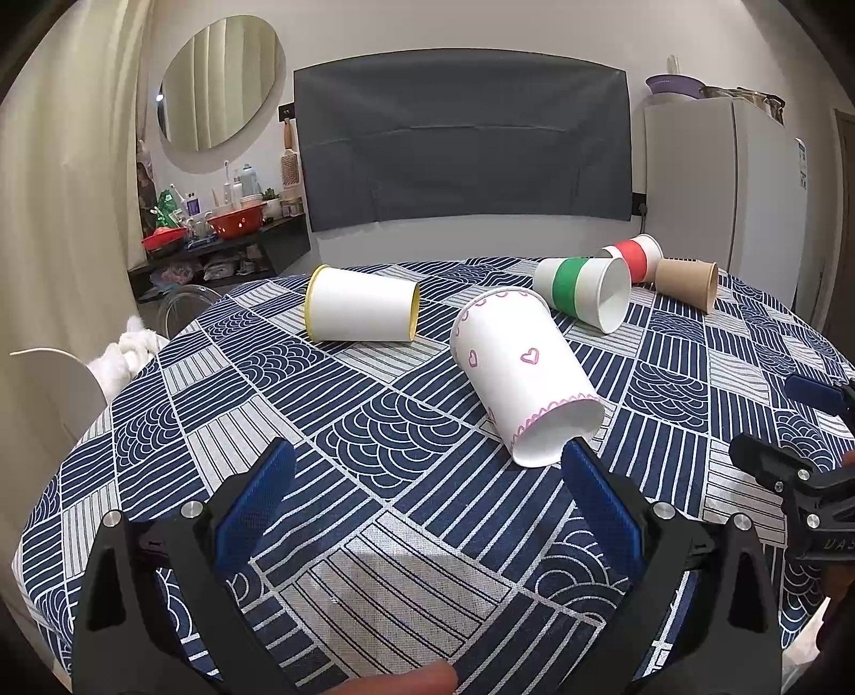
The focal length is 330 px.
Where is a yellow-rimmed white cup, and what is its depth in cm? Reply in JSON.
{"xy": [360, 313], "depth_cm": 26.9}
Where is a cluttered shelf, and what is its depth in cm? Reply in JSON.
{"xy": [197, 251], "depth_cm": 75.8}
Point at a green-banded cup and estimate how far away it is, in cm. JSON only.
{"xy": [582, 291], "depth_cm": 27.8}
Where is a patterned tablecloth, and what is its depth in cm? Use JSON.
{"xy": [373, 427], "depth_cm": 20.3}
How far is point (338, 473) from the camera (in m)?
0.172
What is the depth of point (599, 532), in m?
0.077
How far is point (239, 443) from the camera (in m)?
0.191
